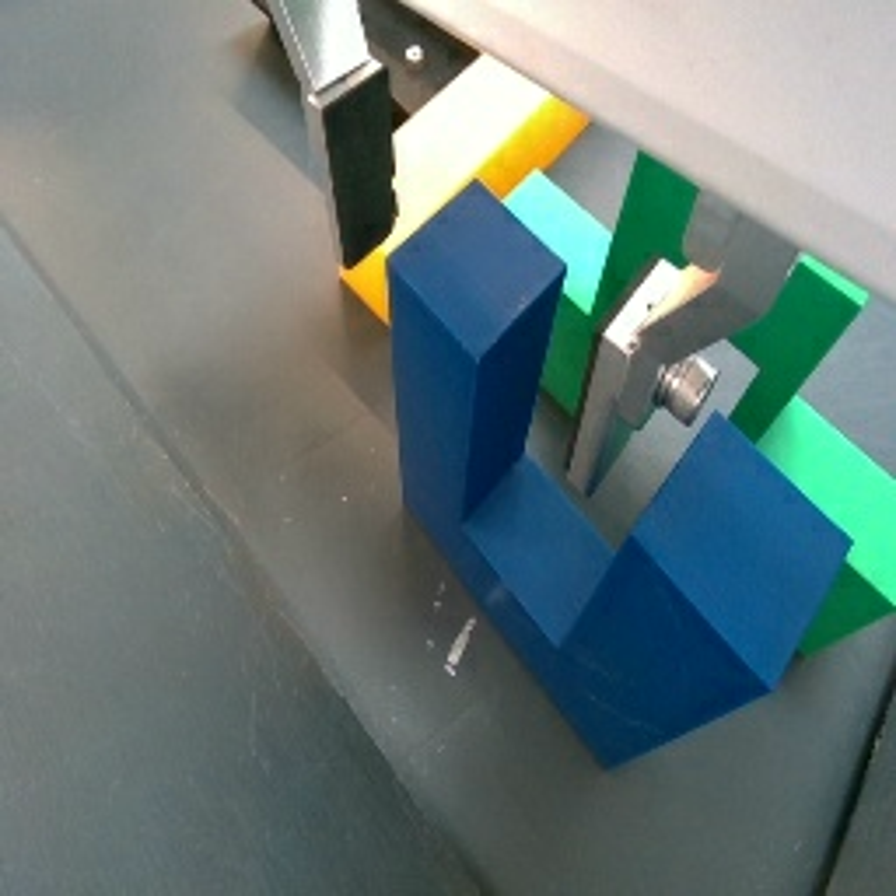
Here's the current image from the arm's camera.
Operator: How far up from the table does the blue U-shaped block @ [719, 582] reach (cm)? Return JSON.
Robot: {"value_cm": 10.0}
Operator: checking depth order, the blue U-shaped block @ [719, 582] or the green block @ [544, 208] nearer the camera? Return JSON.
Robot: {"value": "blue U-shaped block"}
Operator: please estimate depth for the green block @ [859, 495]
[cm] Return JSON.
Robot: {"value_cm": 16.5}
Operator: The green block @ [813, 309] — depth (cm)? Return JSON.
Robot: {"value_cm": 13.0}
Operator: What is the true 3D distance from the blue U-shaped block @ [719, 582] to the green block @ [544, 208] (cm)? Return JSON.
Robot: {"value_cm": 14.2}
